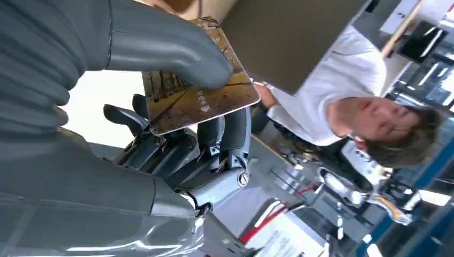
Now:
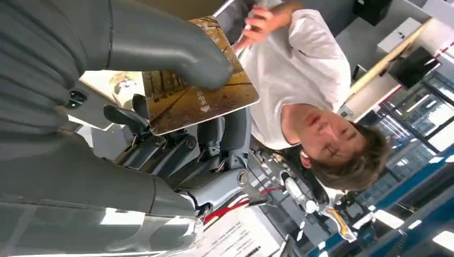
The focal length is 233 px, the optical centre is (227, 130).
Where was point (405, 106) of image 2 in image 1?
[416, 80]
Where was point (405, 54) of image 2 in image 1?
[409, 32]
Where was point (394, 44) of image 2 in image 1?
[396, 25]
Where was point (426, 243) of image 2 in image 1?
out of view
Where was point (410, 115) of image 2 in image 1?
[423, 88]
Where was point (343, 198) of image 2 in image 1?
[387, 183]
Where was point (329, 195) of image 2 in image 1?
[372, 182]
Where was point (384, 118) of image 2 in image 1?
[397, 96]
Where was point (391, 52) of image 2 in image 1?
[395, 33]
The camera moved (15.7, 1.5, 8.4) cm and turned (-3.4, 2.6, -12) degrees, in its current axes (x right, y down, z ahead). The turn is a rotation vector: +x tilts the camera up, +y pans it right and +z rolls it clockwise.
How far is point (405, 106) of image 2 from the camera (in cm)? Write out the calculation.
Match in image 1: (416, 80)
Lens distortion: small
With the camera's turn undone = (416, 80) rotated by (3.4, -2.6, 12) degrees = (408, 106)
Parallax in x = 408 - 405 = 3 px, too small to triangulate
Estimated depth ≈ 435.4 cm
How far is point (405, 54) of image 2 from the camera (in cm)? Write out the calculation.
Match in image 1: (409, 32)
Lens distortion: small
With the camera's turn undone = (409, 32) rotated by (3.4, -2.6, 12) degrees = (414, 58)
Parallax in x = 414 - 405 = 9 px, too small to triangulate
Estimated depth ≈ 244.7 cm
